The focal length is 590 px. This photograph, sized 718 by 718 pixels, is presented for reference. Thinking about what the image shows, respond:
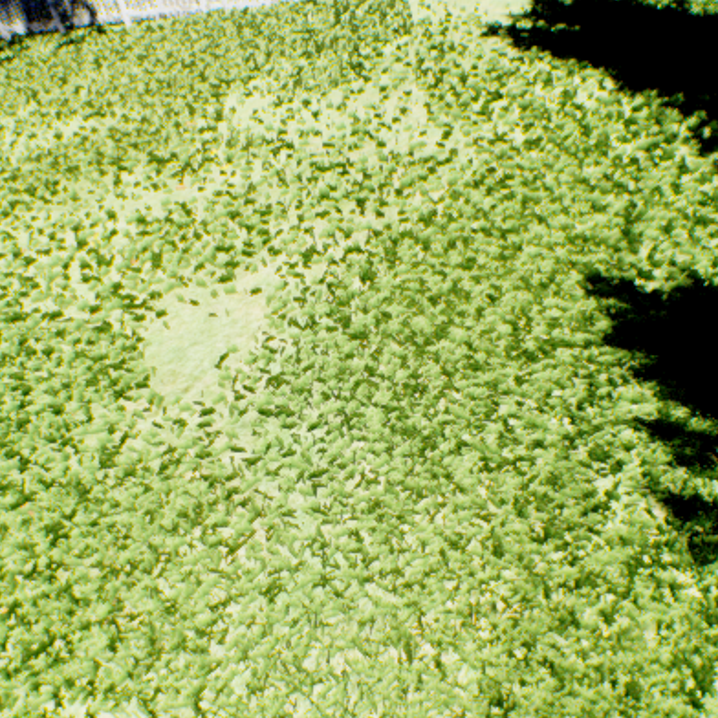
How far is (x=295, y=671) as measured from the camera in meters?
2.71

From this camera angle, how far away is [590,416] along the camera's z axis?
151 inches

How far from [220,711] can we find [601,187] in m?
5.49

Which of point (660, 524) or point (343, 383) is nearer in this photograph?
point (660, 524)

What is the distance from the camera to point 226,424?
4008 mm

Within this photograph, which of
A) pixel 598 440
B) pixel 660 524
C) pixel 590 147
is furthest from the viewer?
pixel 590 147

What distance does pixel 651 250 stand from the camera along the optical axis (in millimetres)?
5171

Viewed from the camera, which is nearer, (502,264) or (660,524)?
(660,524)

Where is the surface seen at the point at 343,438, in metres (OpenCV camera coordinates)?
(-0.11, 0.53, 3.77)

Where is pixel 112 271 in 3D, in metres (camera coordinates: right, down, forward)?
(-2.41, -0.83, 5.67)

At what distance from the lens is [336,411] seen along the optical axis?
4.01 meters

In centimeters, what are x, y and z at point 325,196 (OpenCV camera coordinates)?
(-36, -162, 620)

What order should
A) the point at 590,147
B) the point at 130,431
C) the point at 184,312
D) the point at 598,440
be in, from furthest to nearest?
the point at 590,147
the point at 184,312
the point at 130,431
the point at 598,440

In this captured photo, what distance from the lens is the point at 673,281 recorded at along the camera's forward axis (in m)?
4.80

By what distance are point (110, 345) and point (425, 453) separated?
9.05ft

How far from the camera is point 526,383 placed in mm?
4076

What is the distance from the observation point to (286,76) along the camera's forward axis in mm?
9142

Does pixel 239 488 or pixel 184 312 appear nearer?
pixel 239 488

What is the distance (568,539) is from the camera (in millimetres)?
3254

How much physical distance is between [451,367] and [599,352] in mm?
1037

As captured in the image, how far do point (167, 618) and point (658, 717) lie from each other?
2384 mm

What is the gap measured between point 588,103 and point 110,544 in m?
6.97

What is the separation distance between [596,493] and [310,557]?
1.67 meters
